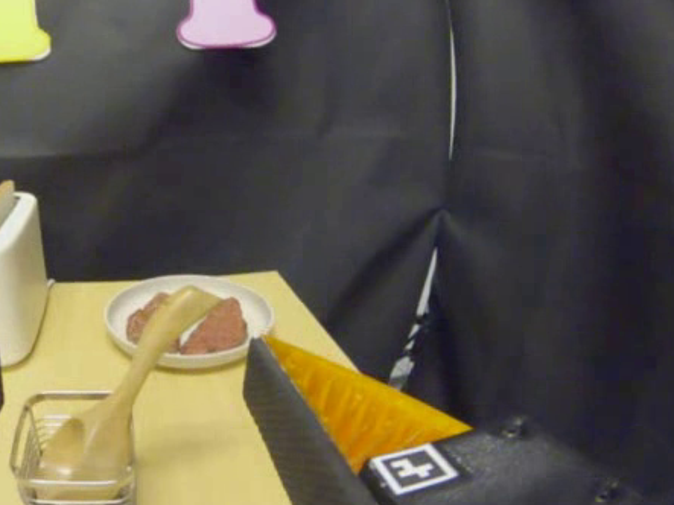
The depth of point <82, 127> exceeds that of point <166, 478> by 32 centimetres.
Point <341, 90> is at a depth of 85 centimetres.
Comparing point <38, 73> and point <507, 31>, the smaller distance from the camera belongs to point <38, 73>.
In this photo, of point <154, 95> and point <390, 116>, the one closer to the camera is point <154, 95>.
